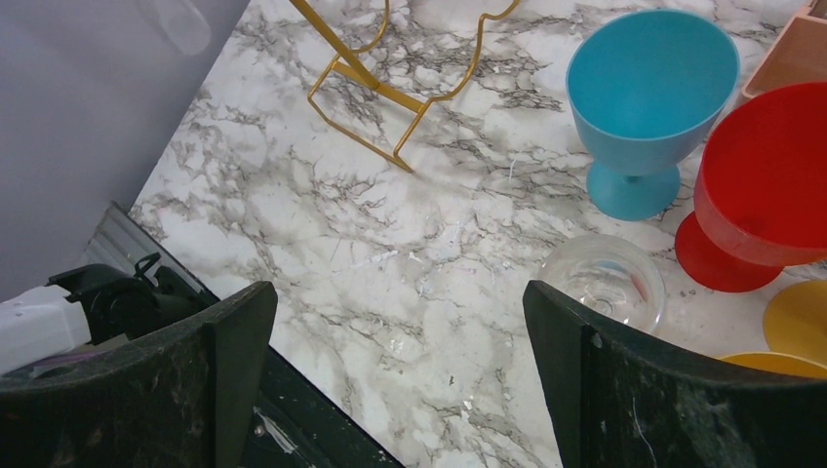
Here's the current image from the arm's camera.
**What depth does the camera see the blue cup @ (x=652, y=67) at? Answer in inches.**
10.5

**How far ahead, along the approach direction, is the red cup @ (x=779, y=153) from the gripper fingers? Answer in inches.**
4.0

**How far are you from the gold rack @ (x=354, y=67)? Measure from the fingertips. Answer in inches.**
13.7

